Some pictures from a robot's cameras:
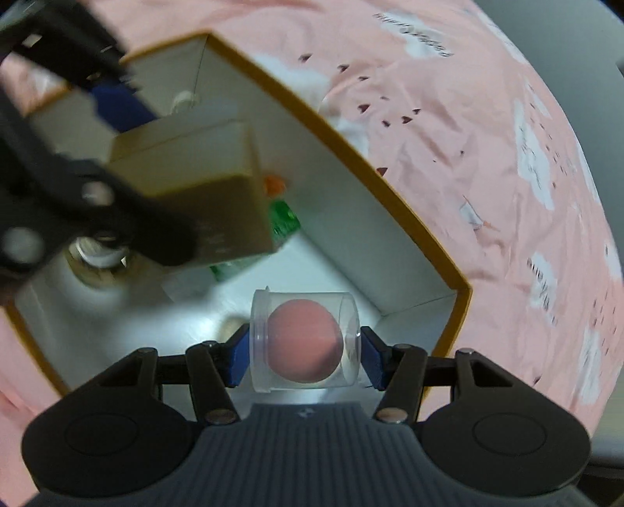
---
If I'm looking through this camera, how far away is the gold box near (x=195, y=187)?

8.4 centimetres

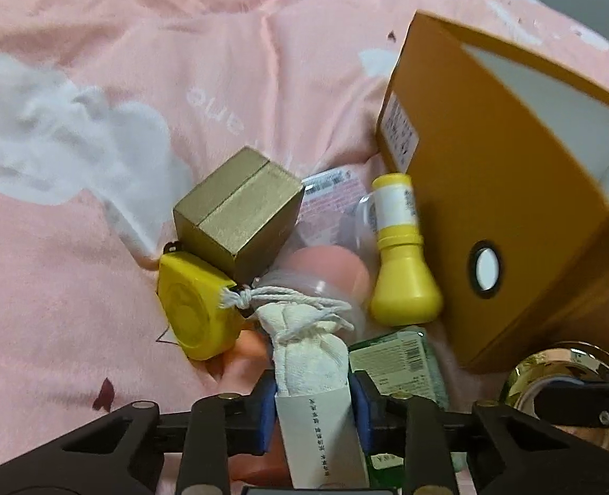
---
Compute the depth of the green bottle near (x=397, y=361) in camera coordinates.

17.6 centimetres

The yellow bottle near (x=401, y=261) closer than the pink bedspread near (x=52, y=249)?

no

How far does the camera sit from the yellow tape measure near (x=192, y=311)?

19.4 centimetres

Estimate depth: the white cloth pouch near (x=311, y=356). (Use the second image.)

13.7 centimetres

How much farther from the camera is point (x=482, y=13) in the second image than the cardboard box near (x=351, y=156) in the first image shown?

37.1 centimetres

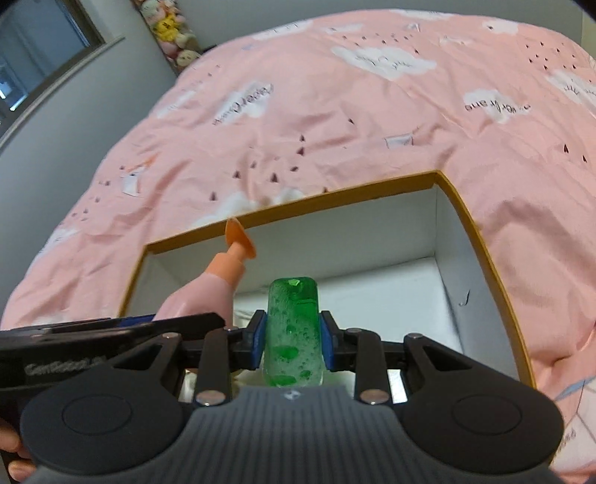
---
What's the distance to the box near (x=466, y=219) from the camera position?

17.5 centimetres

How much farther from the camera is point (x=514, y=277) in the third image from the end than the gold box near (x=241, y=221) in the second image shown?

18.6 centimetres

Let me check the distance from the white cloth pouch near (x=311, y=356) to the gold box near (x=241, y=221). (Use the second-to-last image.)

8.2 centimetres

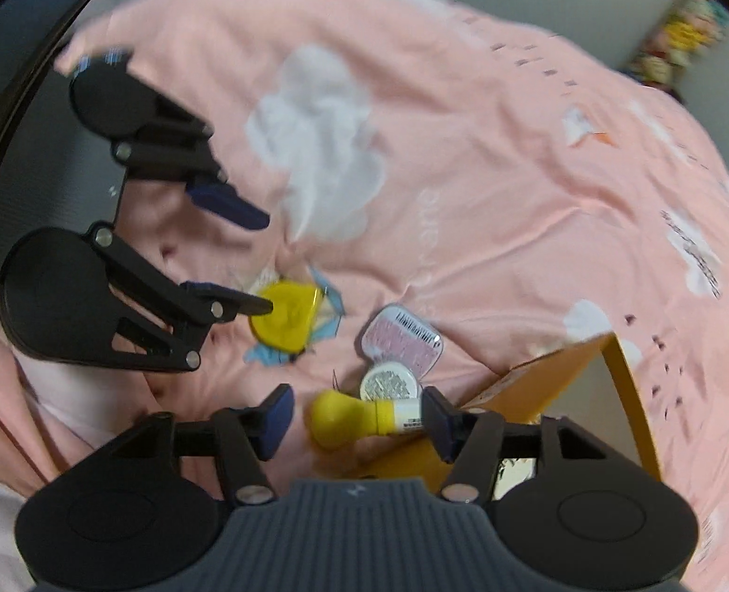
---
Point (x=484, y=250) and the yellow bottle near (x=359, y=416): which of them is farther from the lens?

point (x=484, y=250)

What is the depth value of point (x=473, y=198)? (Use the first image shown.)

35.1 centimetres

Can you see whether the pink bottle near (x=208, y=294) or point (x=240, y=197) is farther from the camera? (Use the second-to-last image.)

point (x=240, y=197)

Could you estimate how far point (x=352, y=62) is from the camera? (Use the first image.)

29.5 centimetres

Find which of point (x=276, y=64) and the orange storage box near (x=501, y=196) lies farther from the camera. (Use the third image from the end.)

point (x=276, y=64)

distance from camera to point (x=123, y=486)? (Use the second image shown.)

5.4 centimetres

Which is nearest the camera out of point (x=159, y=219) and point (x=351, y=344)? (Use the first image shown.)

point (x=159, y=219)

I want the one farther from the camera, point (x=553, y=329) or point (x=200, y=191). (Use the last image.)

point (x=553, y=329)

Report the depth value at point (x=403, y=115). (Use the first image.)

31.7 centimetres

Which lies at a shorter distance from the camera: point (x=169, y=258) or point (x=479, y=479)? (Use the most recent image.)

point (x=479, y=479)

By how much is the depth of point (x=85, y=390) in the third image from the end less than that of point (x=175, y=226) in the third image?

27.3 centimetres

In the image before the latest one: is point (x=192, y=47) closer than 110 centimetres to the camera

no

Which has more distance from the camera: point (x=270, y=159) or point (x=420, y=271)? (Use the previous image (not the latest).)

point (x=270, y=159)

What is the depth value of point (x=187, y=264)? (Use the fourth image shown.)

21.6 centimetres

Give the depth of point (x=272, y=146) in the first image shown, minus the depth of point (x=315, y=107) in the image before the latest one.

-23.0 centimetres

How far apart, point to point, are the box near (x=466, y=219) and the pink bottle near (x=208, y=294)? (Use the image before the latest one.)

18.5 centimetres

